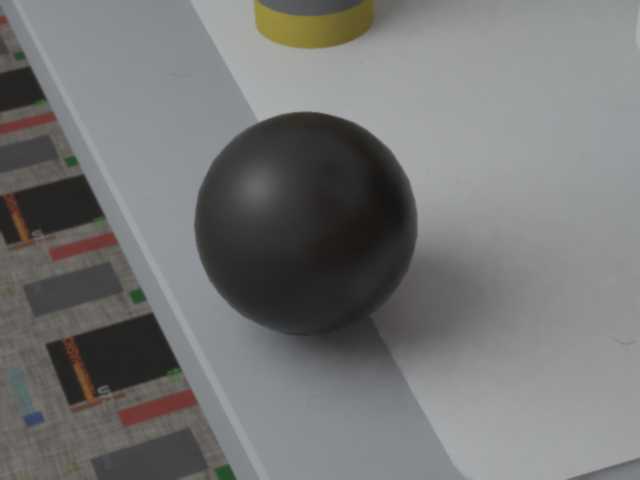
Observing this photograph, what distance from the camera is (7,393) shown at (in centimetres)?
130.1

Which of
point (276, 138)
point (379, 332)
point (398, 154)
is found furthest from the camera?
point (398, 154)

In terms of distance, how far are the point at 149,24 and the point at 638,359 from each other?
27.3cm

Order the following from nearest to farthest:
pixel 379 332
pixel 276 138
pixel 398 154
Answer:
pixel 276 138, pixel 379 332, pixel 398 154

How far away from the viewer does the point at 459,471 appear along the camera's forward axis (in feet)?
1.25

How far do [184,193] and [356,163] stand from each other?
11.5 cm

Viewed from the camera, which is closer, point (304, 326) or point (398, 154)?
point (304, 326)

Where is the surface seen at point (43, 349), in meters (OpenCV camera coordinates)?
(-0.268, 0.106, 1.348)

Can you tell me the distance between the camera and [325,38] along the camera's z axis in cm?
56.0

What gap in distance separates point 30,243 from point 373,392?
44.17 inches

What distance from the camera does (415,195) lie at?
48.1 centimetres

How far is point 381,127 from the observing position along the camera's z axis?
0.52m

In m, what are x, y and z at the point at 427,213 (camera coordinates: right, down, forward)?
(0.037, -0.009, 0.473)

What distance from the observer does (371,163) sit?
0.39 meters

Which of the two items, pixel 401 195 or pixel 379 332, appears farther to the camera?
pixel 379 332

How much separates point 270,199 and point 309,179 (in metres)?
0.01

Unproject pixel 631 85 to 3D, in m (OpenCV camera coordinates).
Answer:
(0.119, -0.059, 0.532)

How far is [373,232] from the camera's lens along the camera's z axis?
38.9 centimetres

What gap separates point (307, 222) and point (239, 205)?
0.067 ft

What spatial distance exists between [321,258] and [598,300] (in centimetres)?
10.1

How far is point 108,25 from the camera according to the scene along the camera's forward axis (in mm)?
588

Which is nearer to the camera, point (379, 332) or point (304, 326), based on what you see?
point (304, 326)

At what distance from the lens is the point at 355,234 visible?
0.39 metres
